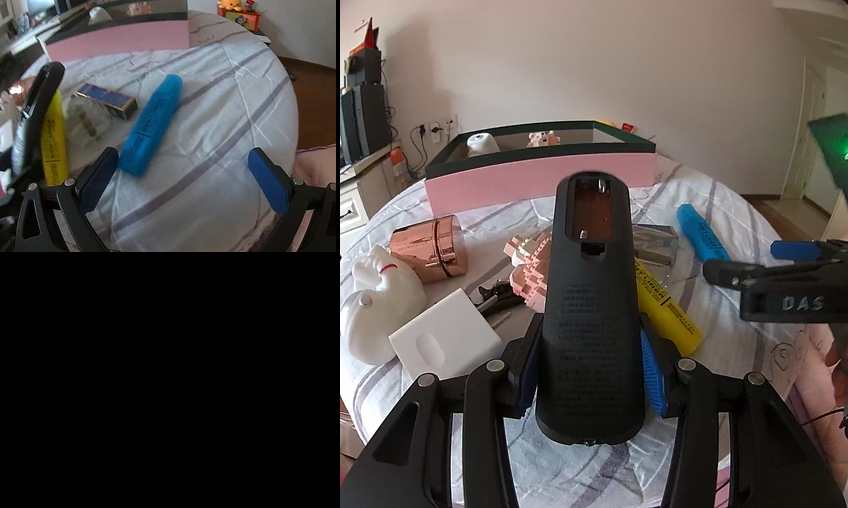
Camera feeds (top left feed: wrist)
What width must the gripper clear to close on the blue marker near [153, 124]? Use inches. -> 0.9
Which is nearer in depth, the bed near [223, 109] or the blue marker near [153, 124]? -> blue marker
